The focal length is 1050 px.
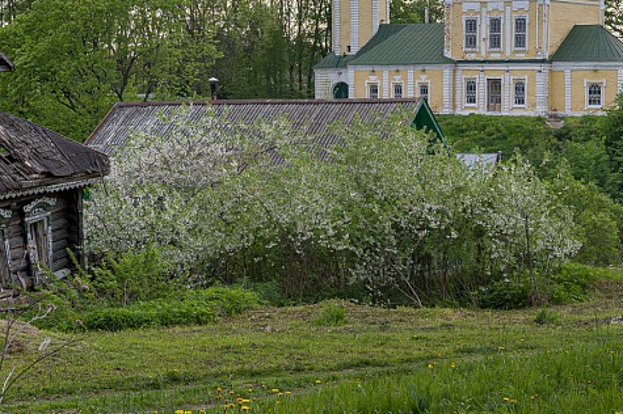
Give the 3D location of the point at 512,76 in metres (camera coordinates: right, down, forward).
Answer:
(12.09, -7.89, 63.62)

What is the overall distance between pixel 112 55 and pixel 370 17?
30.6 meters

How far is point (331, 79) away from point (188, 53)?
1006 inches

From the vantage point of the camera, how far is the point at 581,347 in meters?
11.3

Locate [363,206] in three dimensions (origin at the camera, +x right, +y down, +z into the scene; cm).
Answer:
(102, -2, 2073)

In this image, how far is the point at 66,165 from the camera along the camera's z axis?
22239mm

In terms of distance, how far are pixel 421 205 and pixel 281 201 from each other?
9.19 feet

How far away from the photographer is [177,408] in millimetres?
8972

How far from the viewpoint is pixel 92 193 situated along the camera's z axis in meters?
23.4

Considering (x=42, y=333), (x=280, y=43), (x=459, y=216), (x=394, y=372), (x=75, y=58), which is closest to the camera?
(x=394, y=372)

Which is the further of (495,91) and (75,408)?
(495,91)

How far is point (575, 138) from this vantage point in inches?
2169

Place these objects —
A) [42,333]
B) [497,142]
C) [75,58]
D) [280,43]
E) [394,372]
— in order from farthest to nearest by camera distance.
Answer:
[280,43] > [497,142] > [75,58] > [42,333] > [394,372]

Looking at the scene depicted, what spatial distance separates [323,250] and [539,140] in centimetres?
3687

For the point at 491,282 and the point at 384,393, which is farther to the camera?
the point at 491,282

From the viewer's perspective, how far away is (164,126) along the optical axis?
2892cm

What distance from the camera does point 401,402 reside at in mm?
8419

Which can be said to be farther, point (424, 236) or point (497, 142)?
point (497, 142)

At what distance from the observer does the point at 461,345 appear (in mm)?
13303

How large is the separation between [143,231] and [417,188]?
6.04 m

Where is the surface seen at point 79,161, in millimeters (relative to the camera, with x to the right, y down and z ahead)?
(-5087, -987, 22773)

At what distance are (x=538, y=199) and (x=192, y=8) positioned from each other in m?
46.0

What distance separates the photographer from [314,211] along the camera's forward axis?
67.1 feet
